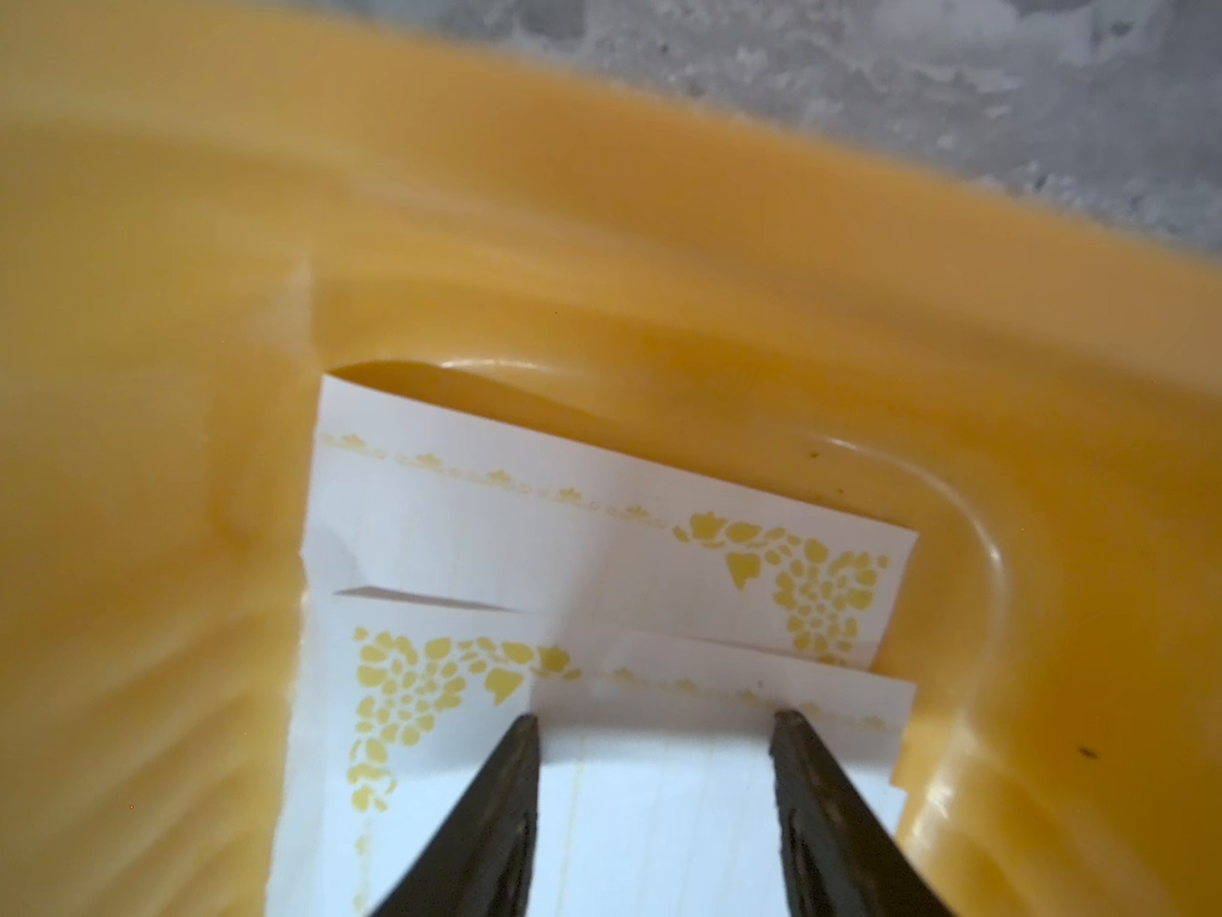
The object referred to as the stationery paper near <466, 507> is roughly 0.100 m long.
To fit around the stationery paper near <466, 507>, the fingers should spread 0.028 m.
